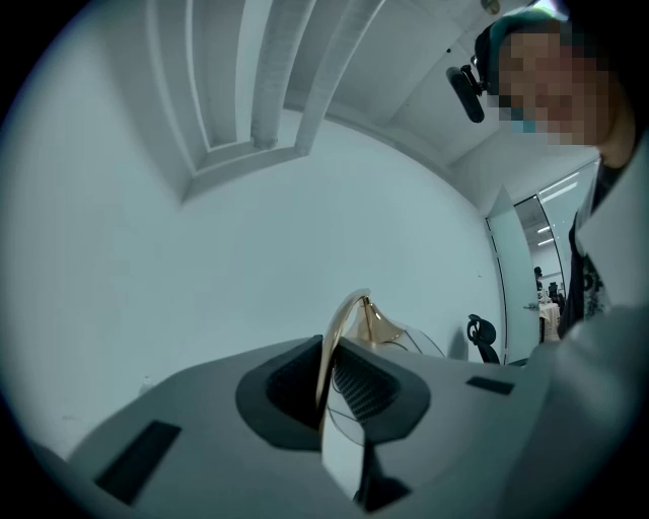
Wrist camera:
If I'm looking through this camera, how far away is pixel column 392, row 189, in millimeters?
919 millimeters, roughly.
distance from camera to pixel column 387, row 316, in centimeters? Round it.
Maybe 65 centimeters.
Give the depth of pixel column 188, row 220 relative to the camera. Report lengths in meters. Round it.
It's about 0.48 meters away.
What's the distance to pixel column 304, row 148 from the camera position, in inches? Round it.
I'd estimate 28 inches.
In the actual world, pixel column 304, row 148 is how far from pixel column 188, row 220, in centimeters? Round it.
My estimate is 66 centimeters.
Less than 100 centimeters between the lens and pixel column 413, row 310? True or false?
True
